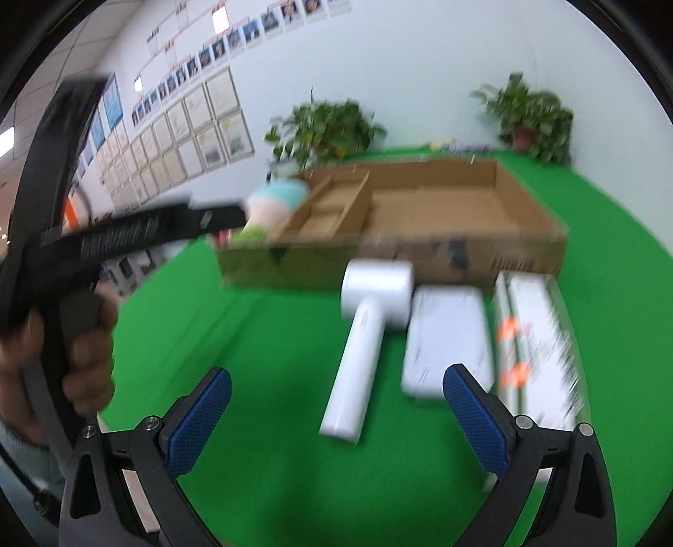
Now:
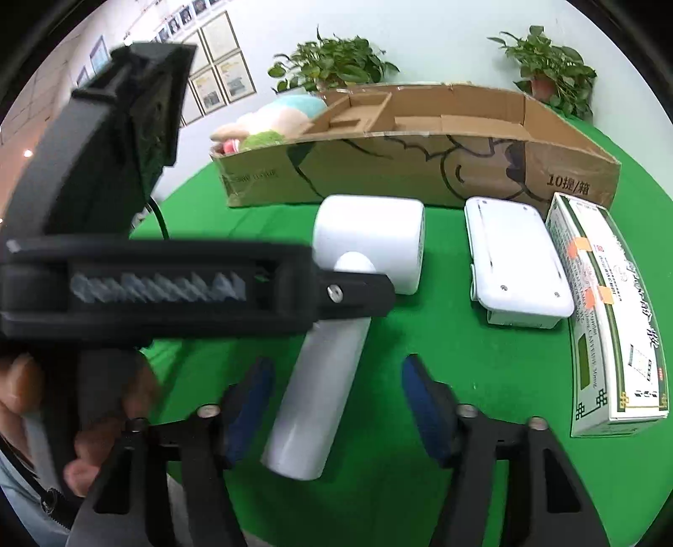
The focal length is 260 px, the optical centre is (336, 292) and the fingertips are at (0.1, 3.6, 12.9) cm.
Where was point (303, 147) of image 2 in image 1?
[279, 250]
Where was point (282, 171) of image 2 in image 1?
[265, 266]
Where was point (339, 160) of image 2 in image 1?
[309, 261]
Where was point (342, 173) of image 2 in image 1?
[312, 271]
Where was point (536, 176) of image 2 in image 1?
[479, 264]
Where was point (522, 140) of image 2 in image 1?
[462, 238]
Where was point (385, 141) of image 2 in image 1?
[343, 249]
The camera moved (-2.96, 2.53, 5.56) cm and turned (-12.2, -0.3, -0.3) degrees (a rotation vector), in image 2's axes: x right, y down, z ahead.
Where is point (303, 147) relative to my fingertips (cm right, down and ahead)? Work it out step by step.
Same point in image 1: (279, 250)
Lens distortion: too large to triangulate
Depth by eye ≈ 20.2 cm
Right of the camera ≈ -3.0 cm
Down from the camera ≈ -12.8 cm
From the fingertips = (right, down, depth) - fingertips = (-3.0, -12.8, 20.2) - (0.1, 3.6, 12.9) = (-3.1, -16.4, 7.3) cm
Would closing now pinch that exact spot? no
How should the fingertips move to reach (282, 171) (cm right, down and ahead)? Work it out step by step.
Same point in image 1: (265, 266)
Lens distortion: too large to triangulate
Depth by eye ≈ 23.1 cm
Right of the camera ≈ -5.3 cm
Down from the camera ≈ -11.9 cm
From the fingertips = (right, down, depth) - fingertips = (-5.3, -11.9, 23.1) - (0.1, 3.6, 12.9) = (-5.4, -15.5, 10.2) cm
Would closing now pinch that exact spot? no
